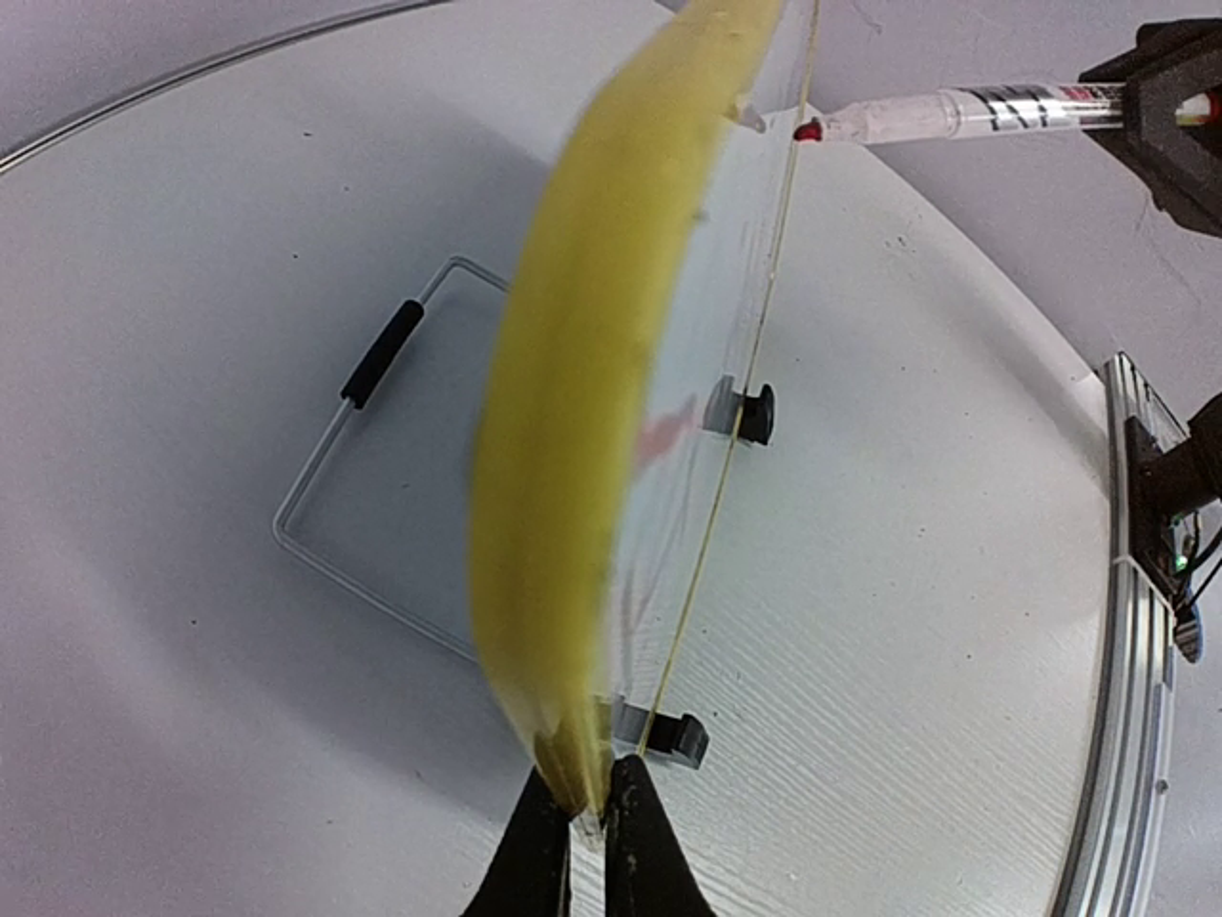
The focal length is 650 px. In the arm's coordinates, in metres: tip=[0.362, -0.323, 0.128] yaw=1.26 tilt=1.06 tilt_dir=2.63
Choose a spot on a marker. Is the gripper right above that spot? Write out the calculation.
Marker: at (1089, 106)
Going straight down, the gripper lands at: (468, 796)
Offset right in the image ≈ 0.076 m
Offset up in the image ≈ 0.105 m
Image right, in the arm's axes = (cos(yaw), sin(yaw)) = (cos(1.26), sin(1.26)) = (0.306, 0.952)
Image up, in the arm's axes = (-sin(yaw), cos(yaw)) = (-0.952, 0.306)
Move = offset right × image right + offset up × image up = 0.076 × (0.306, 0.952) + 0.105 × (-0.952, 0.306) = (-0.077, 0.104) m
Goal = tip + move = (0.362, -0.323) + (-0.077, 0.104) = (0.285, -0.219) m
Distance to move = √((-0.077)² + 0.104²) = 0.129 m
Lined up (within 0.02 m)? 0.129 ≥ 0.02, so no
